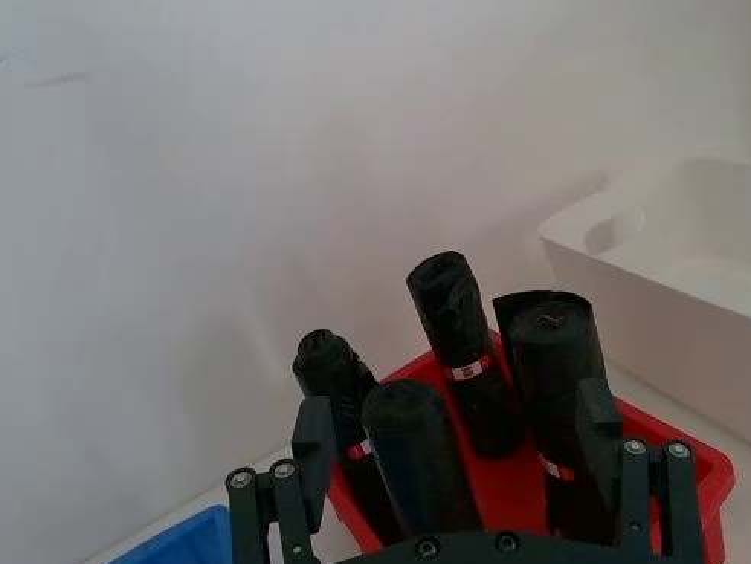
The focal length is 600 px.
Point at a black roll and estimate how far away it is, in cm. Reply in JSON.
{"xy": [408, 424], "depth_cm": 27.8}
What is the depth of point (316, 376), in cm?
35.7
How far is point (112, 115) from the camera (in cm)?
43.3
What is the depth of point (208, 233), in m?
0.482
